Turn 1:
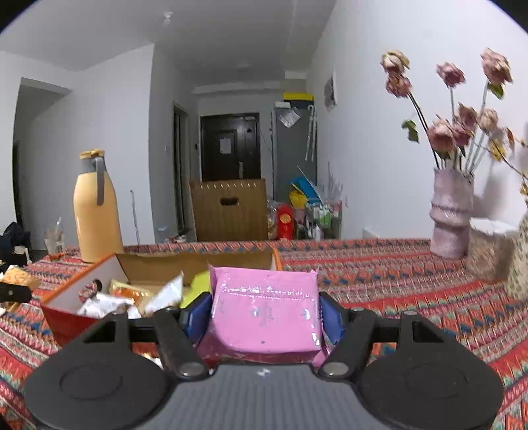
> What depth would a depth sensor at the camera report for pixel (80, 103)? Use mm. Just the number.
2223
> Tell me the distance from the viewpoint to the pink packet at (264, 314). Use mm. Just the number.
121
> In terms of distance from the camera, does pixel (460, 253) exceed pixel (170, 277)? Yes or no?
Yes.
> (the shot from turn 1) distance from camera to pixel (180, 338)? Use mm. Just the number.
73
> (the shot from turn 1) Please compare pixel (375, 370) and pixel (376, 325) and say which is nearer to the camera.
pixel (375, 370)
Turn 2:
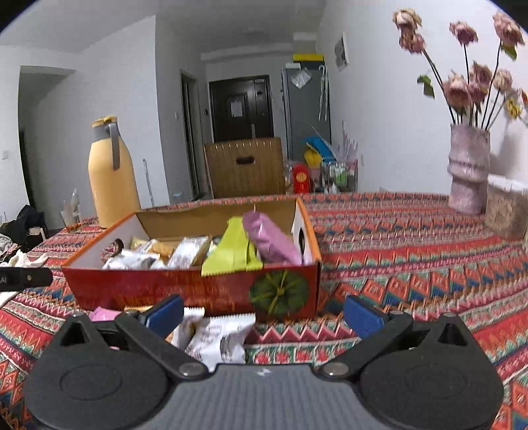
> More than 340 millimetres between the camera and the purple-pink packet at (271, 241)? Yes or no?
No.
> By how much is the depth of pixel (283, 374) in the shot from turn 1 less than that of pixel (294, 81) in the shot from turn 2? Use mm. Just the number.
2508
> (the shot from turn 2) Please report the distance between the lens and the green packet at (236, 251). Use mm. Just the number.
236
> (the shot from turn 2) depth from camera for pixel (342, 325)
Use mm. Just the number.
234
